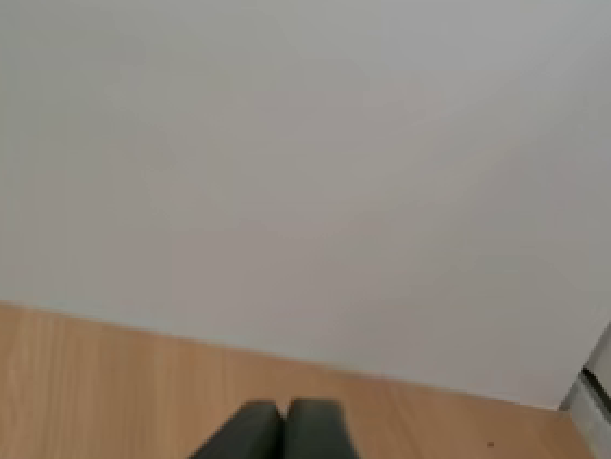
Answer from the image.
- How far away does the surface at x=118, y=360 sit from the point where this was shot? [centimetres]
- 53.5 centimetres
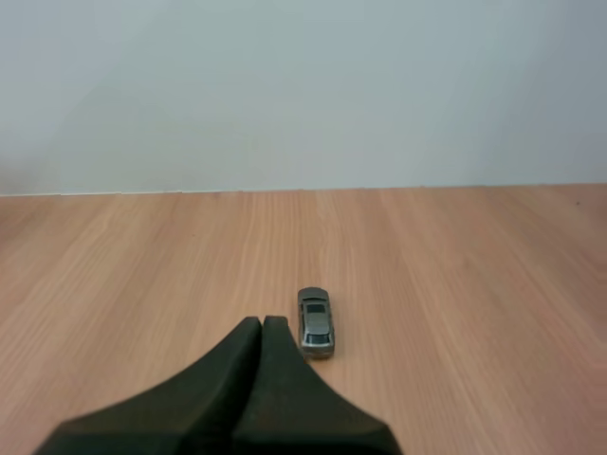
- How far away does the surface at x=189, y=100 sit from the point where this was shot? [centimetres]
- 42.2 centimetres
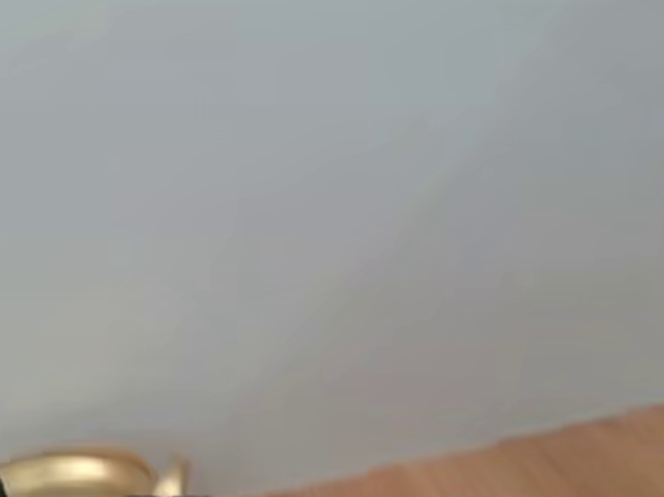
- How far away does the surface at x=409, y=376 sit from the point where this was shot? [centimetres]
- 49.8 centimetres
